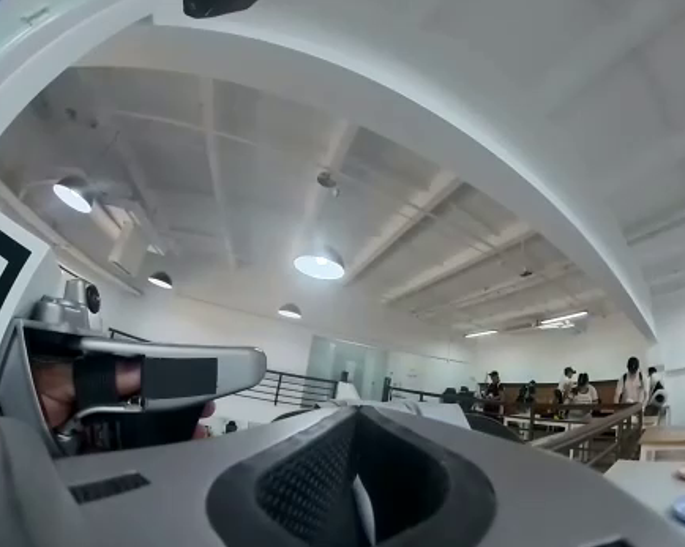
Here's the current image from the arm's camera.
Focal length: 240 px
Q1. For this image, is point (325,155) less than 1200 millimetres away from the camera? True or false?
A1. False

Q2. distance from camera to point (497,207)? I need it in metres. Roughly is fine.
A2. About 3.08 metres

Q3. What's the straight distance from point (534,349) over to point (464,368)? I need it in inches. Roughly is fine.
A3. About 83 inches

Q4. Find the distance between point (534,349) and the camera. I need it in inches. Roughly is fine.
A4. About 189 inches

